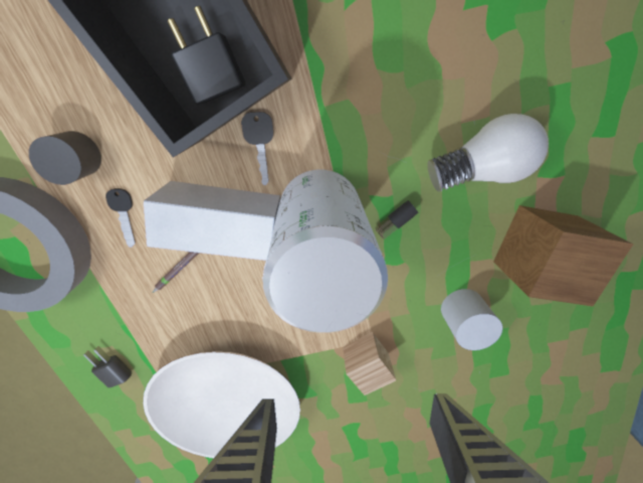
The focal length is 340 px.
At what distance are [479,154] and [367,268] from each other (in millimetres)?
130

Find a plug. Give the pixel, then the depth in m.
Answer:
(396, 219), 0.279 m

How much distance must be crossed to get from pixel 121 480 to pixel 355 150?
2173 millimetres

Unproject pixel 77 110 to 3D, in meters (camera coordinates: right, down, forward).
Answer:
(-0.178, -0.096, 0.246)

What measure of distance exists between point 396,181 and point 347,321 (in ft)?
0.458

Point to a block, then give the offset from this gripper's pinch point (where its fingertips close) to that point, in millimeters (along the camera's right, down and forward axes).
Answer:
(211, 219), offset (-86, -68, 128)

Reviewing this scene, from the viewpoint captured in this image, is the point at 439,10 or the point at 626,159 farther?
the point at 626,159

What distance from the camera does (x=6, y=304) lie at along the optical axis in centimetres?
28.9

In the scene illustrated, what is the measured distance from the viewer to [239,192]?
269 millimetres

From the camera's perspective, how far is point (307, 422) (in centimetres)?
40.2

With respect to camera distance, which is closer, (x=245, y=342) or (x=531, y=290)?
(x=531, y=290)

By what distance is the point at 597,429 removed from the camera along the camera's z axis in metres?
0.425

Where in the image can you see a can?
(324, 256)

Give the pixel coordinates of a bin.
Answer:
(151, 70)

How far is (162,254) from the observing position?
299 millimetres

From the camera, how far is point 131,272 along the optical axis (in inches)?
12.06

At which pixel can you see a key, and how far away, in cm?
(258, 137), 25.5 cm

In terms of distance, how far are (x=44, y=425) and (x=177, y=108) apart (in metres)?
1.926

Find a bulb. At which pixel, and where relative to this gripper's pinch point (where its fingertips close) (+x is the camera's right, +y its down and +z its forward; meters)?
(493, 154), offset (0.107, -0.112, 0.125)

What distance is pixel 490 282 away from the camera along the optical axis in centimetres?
32.3

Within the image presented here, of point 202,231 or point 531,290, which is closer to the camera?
point 202,231

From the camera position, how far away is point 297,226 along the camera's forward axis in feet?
0.562

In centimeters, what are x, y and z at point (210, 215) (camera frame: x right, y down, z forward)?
(-7.6, -1.8, 23.2)
